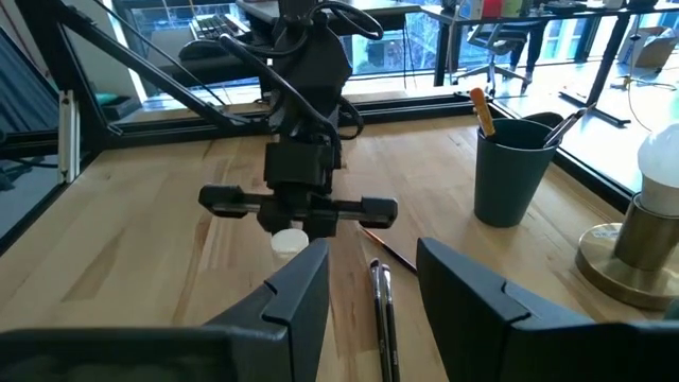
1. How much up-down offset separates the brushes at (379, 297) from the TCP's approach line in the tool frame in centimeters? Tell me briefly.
14.8 cm down.
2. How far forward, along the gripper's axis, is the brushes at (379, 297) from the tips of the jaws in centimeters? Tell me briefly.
About 16.6 cm along the axis.
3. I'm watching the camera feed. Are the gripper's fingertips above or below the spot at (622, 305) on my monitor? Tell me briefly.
The gripper's fingertips appear above the spot at (622, 305) in the frame.
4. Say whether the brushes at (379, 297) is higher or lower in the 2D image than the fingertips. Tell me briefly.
In the 2D image, the brushes at (379, 297) appears lower than the fingertips.
